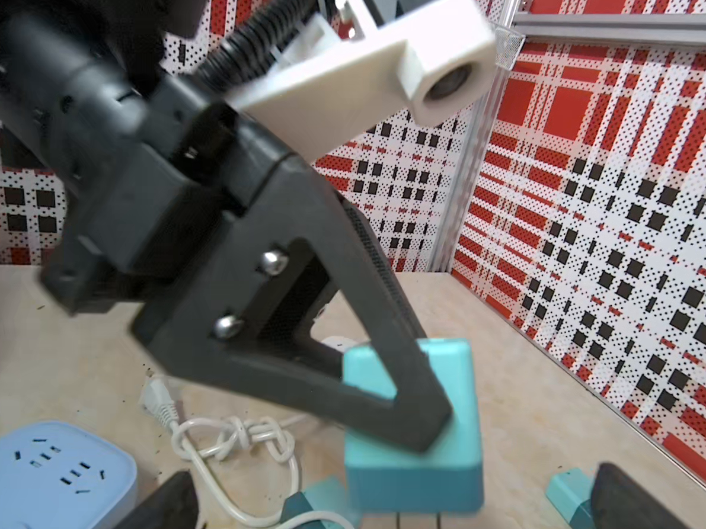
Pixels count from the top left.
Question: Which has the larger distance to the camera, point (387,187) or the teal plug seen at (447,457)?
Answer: Point (387,187) is the more distant one.

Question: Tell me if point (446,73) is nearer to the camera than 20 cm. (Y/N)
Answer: Y.

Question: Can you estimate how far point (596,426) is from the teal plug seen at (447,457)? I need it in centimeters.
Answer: Around 48.6 cm, point to point.

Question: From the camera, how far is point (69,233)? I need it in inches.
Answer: Around 4.2 in.

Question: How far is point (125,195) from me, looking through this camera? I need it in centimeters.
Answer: Maybe 10.3 cm.

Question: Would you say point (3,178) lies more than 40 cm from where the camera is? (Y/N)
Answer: Y.

